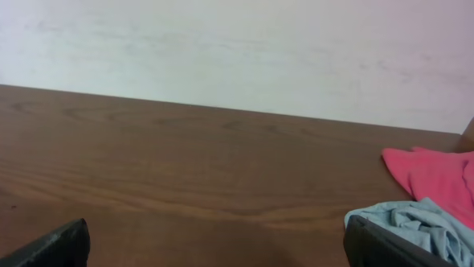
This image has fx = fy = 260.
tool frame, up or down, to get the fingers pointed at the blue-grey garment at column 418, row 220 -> The gripper should go down.
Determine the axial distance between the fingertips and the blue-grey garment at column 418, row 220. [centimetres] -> Something like 16.3 centimetres.
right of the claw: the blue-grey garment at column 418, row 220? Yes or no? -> yes
